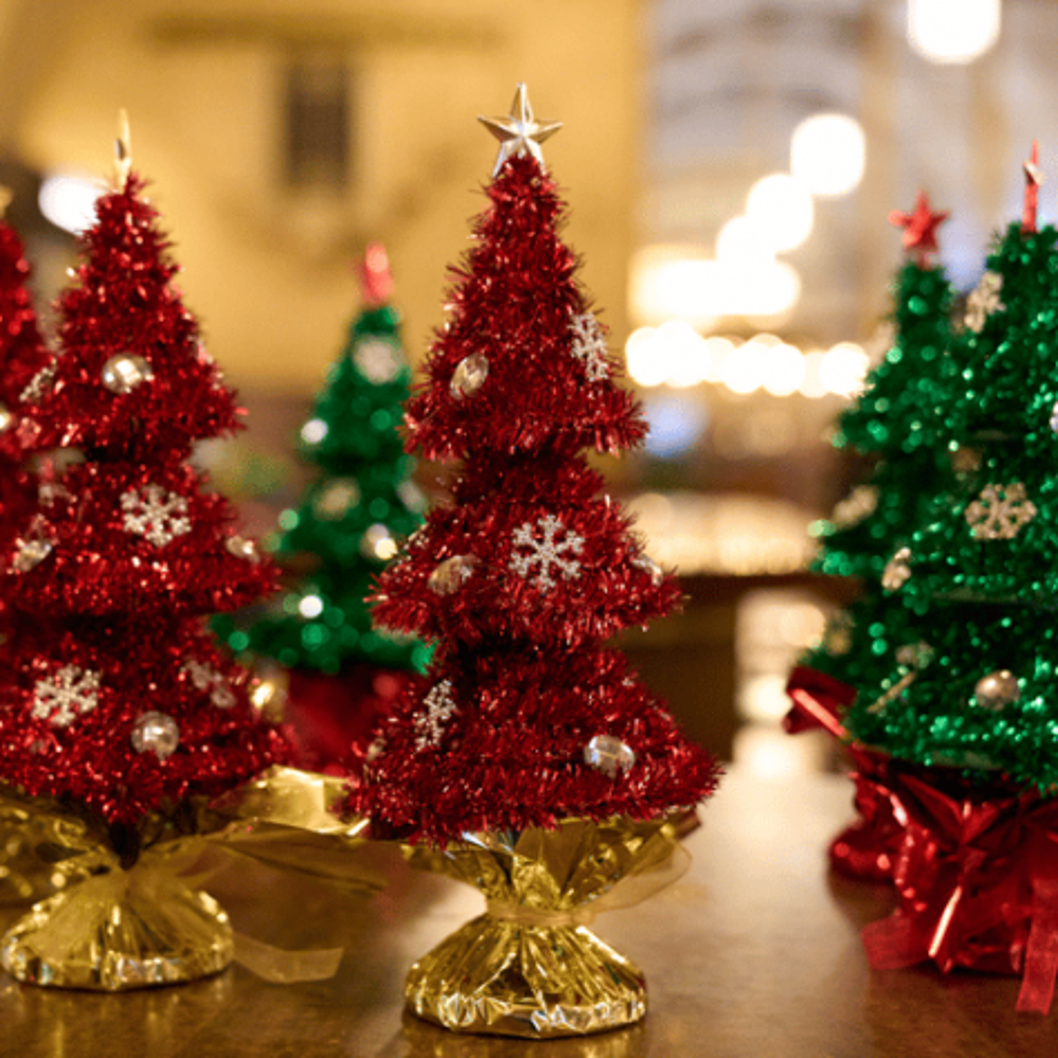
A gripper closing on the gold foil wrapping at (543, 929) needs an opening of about 8.1 centimeters.
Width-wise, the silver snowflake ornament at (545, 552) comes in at 1.9 centimeters.
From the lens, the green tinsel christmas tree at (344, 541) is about 96.2 centimeters away.
